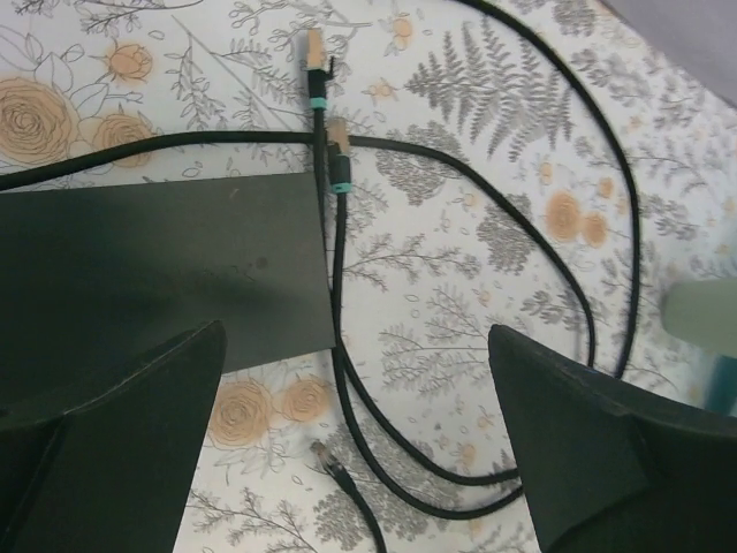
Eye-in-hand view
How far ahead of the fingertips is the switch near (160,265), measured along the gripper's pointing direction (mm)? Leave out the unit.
62
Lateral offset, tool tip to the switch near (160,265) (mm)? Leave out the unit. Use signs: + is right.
-95
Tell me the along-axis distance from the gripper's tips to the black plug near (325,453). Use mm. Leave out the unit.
15
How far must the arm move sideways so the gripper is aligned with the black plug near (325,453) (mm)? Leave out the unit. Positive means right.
-20
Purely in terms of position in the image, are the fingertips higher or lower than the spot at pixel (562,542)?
higher
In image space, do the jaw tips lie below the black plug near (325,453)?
no
